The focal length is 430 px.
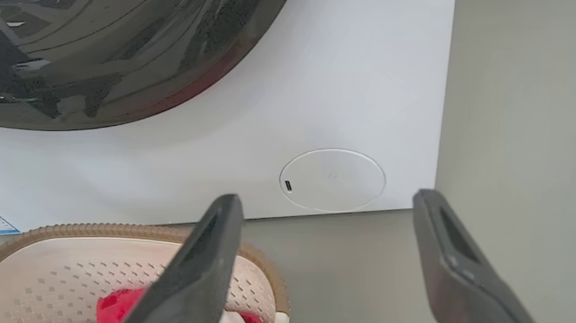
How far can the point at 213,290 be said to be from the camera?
0.09 metres

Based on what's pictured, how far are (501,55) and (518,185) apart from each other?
0.32 metres

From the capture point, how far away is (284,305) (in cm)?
34.3

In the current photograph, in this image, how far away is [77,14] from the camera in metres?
0.33

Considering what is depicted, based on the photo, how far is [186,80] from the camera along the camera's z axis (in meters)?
0.33

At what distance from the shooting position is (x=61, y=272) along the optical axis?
0.45 metres

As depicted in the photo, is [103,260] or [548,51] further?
[548,51]

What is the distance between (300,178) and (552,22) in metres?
0.68

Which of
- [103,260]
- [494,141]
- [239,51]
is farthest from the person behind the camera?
[494,141]

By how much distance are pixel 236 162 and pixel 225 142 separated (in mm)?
33

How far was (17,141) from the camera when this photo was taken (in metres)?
0.47

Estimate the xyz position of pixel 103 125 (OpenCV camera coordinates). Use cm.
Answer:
(-16.0, -3.1, 38.1)

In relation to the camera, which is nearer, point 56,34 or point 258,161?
point 56,34

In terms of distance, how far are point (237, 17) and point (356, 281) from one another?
13.65 inches

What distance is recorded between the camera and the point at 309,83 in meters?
0.38

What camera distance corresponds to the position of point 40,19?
1.106 ft

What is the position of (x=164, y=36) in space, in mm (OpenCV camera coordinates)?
(-89, -90, 314)

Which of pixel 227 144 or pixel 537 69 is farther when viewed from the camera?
pixel 537 69

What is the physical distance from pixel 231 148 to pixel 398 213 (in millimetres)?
249

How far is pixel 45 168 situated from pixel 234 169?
0.706 feet

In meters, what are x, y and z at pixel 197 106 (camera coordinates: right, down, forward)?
(-0.085, -0.052, 0.410)

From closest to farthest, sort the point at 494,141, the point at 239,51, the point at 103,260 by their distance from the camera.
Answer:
the point at 239,51
the point at 103,260
the point at 494,141

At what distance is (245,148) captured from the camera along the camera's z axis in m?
0.45
